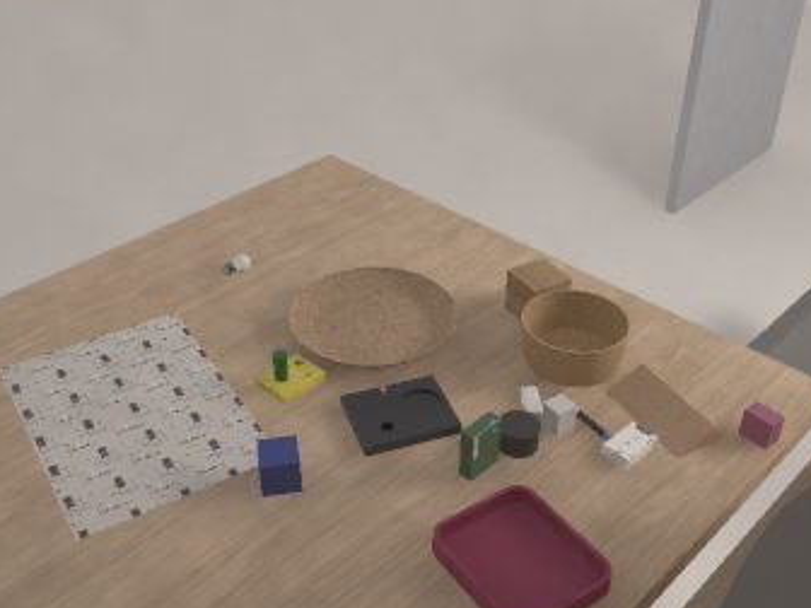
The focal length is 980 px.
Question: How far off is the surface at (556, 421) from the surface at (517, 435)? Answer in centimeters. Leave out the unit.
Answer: 5

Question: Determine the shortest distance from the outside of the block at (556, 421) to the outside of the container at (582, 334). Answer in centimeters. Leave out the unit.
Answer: 4

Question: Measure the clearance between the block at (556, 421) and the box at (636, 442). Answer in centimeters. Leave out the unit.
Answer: 4

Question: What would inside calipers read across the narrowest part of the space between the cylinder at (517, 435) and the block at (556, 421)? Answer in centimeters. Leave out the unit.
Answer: 2

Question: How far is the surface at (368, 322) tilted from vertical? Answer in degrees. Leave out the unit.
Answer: 90

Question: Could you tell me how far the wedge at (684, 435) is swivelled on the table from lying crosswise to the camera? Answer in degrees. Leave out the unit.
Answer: 62

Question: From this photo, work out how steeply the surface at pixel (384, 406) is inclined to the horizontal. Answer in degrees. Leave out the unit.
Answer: 0

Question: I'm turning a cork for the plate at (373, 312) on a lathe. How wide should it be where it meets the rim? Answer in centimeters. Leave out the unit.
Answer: 20

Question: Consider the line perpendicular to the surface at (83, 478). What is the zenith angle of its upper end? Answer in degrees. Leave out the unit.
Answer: 0

